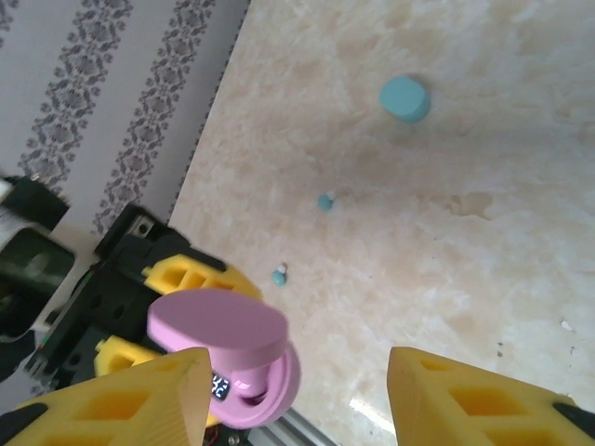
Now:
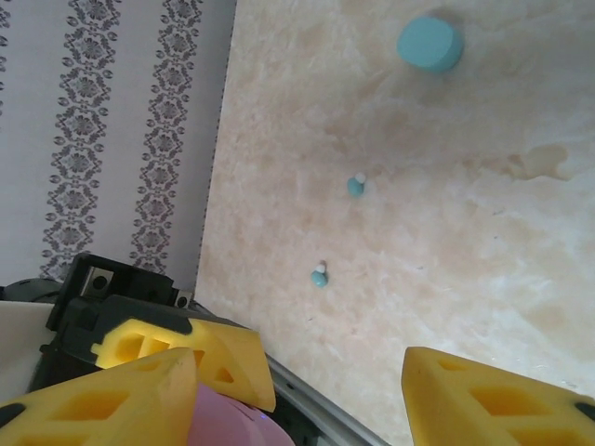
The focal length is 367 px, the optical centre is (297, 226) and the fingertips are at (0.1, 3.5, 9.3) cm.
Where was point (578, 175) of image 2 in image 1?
[498, 217]
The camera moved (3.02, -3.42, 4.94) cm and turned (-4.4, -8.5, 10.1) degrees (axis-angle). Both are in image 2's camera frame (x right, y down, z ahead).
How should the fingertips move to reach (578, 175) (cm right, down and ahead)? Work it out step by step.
Same point in image 1: (498, 217)
Lens distortion: small
Without the rotation = (498, 217) rotated by (4.4, 8.5, -10.1) degrees = (570, 142)
Parallax in y = 142 - 175 = -33 px
Pixels from centre = 142 - 226 = -84 px
Depth = (focal length × move down - pixels from centre × move ahead) / parallax = (367 × (-3.42) - (-84) × 4.94) / (-33) = (-1255.14 - (-414.96)) / (-33) = -840.18 / (-33) = 25.5 cm
Right of the camera ≈ 19.8 cm
Down from the camera ≈ -3.7 cm
Offset = (right, down, depth) - fingertips = (19.8, -3.7, 25.5) - (0.1, 3.5, 9.3) = (19.7, -7.2, 16.2) cm
Between the fingers? no
